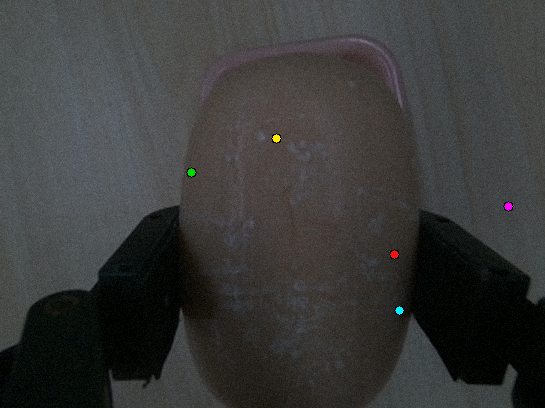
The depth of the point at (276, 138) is 69 millimetres.
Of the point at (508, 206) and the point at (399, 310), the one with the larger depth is the point at (508, 206).
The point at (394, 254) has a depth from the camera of 73 millimetres.
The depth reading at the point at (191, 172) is 75 millimetres.
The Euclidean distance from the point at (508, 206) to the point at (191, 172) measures 178 millimetres.
